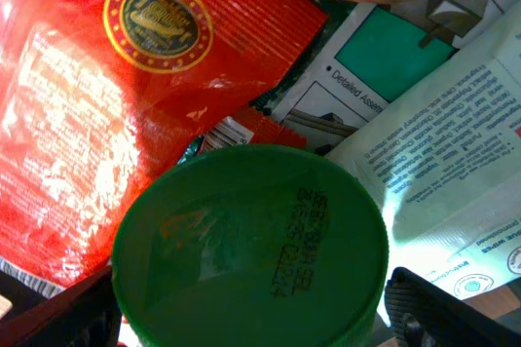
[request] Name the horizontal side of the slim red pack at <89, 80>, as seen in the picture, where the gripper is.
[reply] right
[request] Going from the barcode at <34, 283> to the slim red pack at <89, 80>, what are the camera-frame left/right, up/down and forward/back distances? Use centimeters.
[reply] right: 4.1 cm, up: 6.9 cm, back: 3.7 cm
